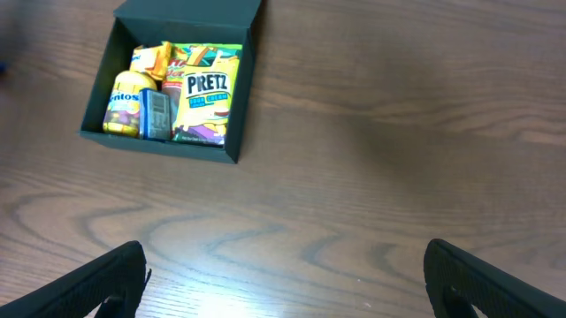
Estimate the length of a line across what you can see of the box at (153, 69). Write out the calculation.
Real size ~ 21.1 cm
Edge pixels: (100, 62), (250, 82)
Size in the image = sqrt((250 - 100)**2 + (82 - 62)**2) = 151 px
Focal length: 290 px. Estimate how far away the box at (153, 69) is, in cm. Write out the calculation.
Distance = focal length * real size / size in the image = 290 * 21.1 / 151 = 40.5 cm
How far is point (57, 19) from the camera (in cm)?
50.4
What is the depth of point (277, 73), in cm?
46.9
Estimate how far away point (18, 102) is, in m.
0.467
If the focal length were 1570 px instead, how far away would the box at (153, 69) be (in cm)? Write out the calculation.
Distance = focal length * real size / size in the image = 1570 * 21.1 / 151 = 219.4 cm
